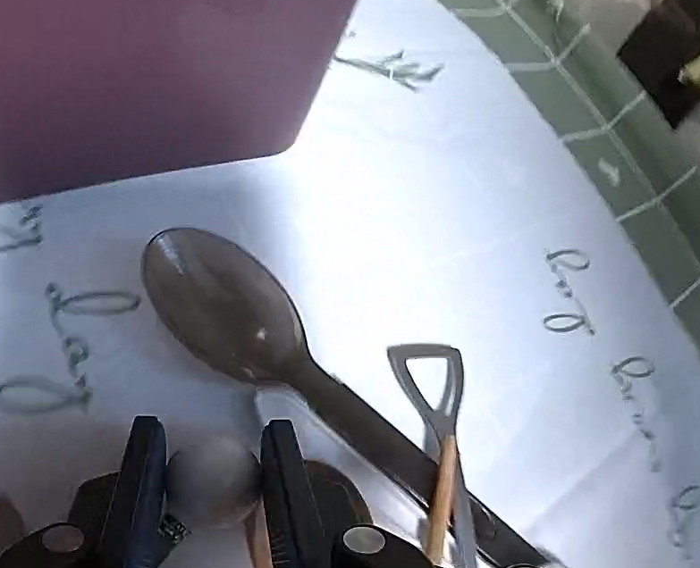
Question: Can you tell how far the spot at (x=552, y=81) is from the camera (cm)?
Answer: Looks like 28.3 cm.

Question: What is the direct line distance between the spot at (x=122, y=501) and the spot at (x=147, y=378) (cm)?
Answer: I get 5.5 cm.

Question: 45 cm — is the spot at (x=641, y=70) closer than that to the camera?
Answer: yes

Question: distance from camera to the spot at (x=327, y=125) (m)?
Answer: It's roughly 0.203 m from the lens.

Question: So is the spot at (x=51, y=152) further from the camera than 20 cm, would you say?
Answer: no

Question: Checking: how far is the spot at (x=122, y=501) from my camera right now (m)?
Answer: Its depth is about 0.084 m.

